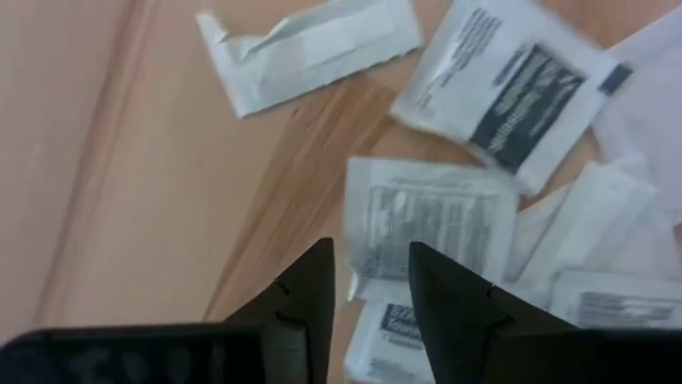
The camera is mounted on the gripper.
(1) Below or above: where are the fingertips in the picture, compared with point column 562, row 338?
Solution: Above
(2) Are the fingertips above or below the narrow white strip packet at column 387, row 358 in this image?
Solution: Above
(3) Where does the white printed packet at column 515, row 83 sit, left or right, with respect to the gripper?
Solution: Right
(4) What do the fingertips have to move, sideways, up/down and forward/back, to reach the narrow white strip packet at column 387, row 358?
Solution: Right by 0.2 inches, down by 1.8 inches, forward by 0.1 inches
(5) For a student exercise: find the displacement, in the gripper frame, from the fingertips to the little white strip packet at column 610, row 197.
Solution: Right by 3.0 inches, up by 0.6 inches, forward by 0.3 inches
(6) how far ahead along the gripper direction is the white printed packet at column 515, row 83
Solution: Approx. 0.5 inches
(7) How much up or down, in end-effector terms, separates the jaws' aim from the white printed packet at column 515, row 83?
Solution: Up by 2.0 inches
